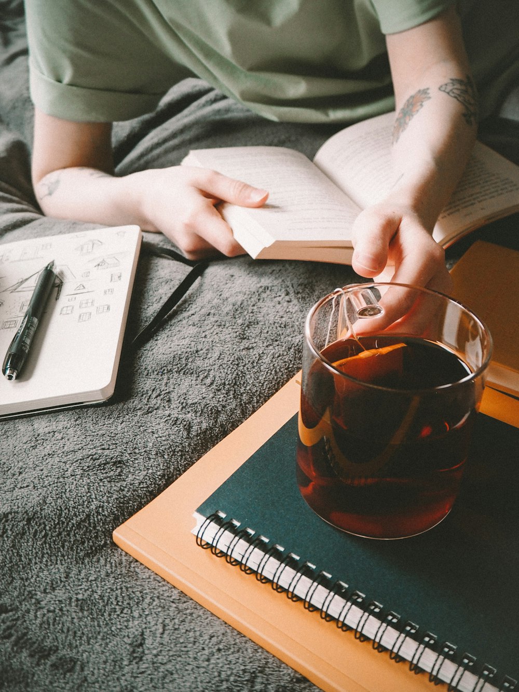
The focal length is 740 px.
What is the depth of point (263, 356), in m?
0.454
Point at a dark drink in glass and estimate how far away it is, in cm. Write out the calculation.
Location: (385, 428)
Endpoints: (360, 534), (417, 289)
Span in the image = √((417 - 360)² + (534 - 289)²) = 252 px
True span ≈ 11.3 cm
Depth = focal length × true span / span in the image = 740 × 11.3 / 252 = 33.2 cm
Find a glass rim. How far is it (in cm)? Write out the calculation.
Location: (406, 286)
Endpoints: (304, 321), (491, 353)
Span in the image = √((491 - 304)² + (353 - 321)²) = 190 px
True span ≈ 8.5 cm
Depth = focal length × true span / span in the image = 740 × 8.5 / 190 = 33.1 cm
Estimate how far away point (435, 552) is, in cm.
34.2
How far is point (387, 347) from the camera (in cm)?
35.1
